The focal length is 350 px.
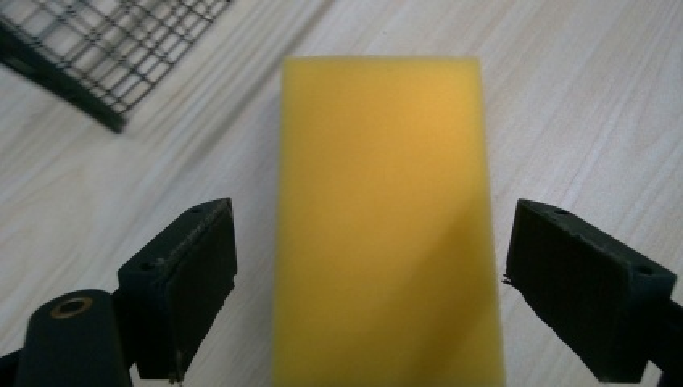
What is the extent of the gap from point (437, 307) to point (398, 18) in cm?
12.4

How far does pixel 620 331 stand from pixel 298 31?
0.152 m

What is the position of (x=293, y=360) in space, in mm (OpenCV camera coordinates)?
(-14, 50, 104)

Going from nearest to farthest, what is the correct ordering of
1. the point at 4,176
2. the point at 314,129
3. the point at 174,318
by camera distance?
the point at 174,318, the point at 314,129, the point at 4,176

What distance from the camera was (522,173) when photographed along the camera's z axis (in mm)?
145

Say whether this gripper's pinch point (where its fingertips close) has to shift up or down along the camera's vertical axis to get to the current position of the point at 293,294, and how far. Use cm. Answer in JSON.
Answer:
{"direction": "down", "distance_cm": 2.3}

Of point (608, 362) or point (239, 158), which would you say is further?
point (239, 158)

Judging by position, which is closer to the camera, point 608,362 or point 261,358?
point 608,362

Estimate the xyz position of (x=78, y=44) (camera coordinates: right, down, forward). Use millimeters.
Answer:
(-117, -66, 154)

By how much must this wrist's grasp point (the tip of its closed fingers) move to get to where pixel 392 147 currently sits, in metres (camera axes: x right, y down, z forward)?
(0.007, -0.023, 0.002)

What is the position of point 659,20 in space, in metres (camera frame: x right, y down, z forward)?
(0.142, -0.078, 0.156)

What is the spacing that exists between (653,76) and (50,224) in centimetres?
26.4

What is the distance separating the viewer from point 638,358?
0.065 m

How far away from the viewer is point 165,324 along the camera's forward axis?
6.4cm

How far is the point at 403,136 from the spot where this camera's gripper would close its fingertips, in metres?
0.029

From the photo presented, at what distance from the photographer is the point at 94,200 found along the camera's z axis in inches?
5.67

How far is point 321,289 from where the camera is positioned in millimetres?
108

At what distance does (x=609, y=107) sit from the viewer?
15.0 cm

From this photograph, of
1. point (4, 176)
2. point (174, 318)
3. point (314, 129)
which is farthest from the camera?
point (4, 176)

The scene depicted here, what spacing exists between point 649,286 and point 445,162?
63mm

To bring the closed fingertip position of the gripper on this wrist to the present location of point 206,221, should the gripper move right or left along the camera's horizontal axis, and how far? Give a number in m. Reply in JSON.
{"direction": "left", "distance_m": 0.041}

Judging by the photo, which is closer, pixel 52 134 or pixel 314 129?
pixel 314 129

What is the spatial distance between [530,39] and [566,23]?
0.061ft

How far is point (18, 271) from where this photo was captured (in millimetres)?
140

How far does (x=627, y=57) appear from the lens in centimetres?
15.3

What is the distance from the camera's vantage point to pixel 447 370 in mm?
103

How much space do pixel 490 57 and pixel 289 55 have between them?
8.9cm
